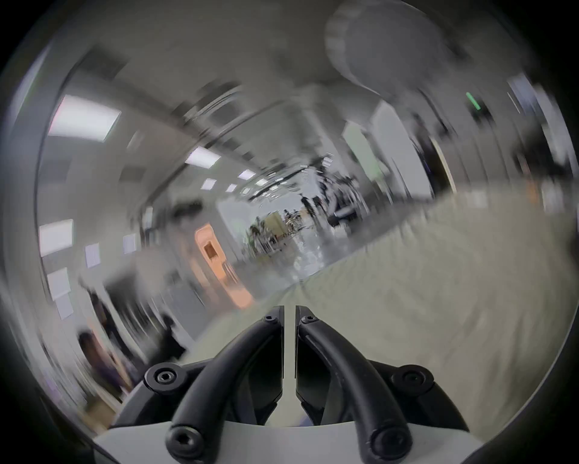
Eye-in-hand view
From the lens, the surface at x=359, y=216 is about 375.4 cm away.
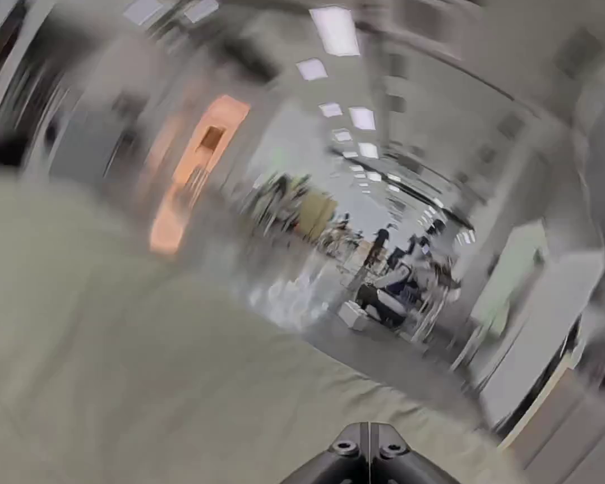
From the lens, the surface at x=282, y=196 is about 535.5 cm away.
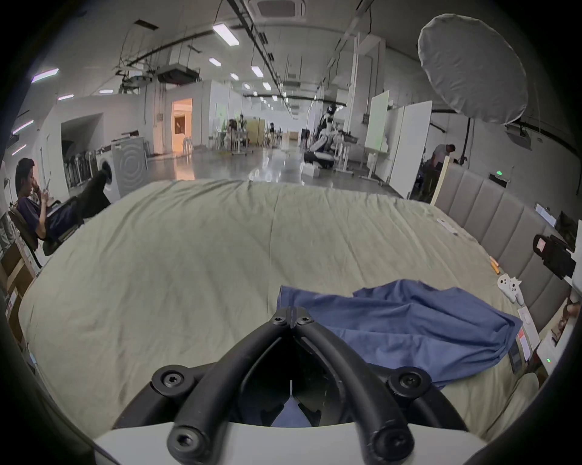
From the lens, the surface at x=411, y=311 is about 27.8 cm away.
